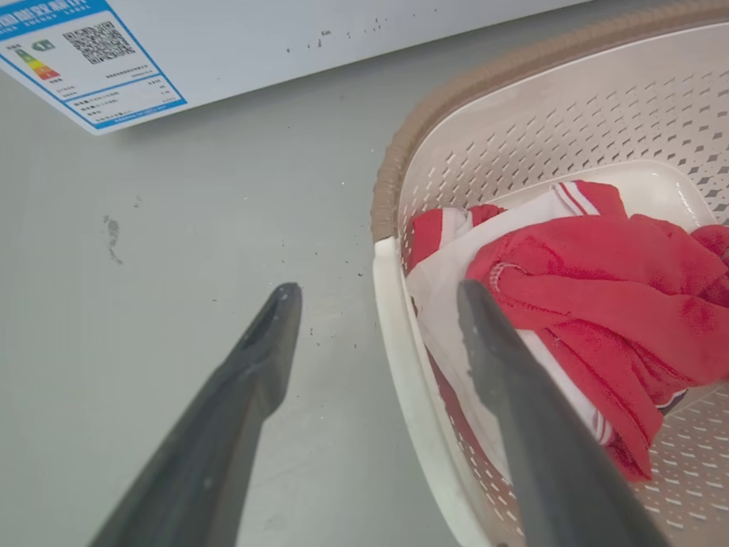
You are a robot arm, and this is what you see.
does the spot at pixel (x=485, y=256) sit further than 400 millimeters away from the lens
No.
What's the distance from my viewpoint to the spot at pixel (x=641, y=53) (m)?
0.191 meters.
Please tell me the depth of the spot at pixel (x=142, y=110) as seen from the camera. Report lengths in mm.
319 millimeters.
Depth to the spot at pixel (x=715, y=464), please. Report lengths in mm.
221 millimeters.
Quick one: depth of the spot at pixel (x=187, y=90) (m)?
0.311 meters.
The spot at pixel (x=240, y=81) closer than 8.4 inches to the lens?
No.
